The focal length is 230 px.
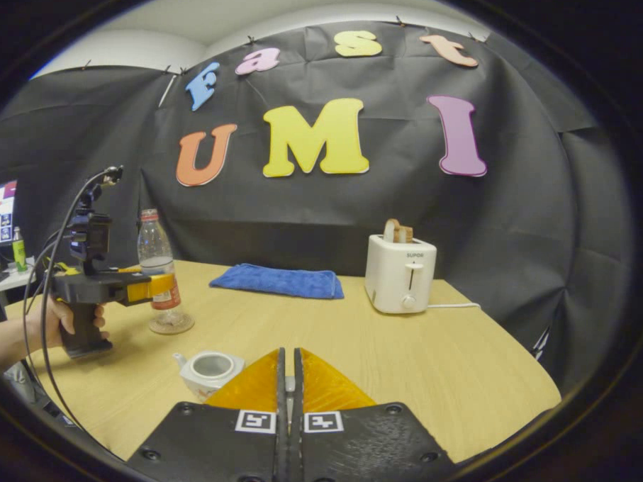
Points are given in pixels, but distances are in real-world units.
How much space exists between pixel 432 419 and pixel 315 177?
0.751m

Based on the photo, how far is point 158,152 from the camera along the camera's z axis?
0.967 m

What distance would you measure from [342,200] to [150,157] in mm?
1113

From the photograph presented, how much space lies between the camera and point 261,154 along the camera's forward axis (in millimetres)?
801

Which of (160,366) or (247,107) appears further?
(247,107)

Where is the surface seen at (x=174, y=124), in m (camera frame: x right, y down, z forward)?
(-0.752, -0.768, 0.941)

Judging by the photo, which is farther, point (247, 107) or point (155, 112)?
point (155, 112)

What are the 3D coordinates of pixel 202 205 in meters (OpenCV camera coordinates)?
(-0.497, -0.185, 0.894)

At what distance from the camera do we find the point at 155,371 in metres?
0.207

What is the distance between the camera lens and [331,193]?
0.728 metres

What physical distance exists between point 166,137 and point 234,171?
0.611 m

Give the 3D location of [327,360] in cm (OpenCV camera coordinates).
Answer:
(1.5, 19.7, 30.2)

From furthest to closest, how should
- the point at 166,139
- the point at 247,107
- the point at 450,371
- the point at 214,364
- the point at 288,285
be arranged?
the point at 166,139 > the point at 247,107 > the point at 288,285 > the point at 450,371 > the point at 214,364

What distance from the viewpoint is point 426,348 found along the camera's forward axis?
32.6 cm

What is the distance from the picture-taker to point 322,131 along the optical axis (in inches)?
27.84

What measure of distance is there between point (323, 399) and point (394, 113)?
2.623ft

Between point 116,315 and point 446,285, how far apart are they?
2.997 ft

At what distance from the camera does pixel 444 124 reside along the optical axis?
54.7 centimetres

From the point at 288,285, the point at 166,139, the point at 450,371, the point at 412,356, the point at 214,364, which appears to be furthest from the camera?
the point at 166,139

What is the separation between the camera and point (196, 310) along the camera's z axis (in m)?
0.433

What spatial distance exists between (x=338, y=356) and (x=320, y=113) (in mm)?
804

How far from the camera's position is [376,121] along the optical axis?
640 millimetres
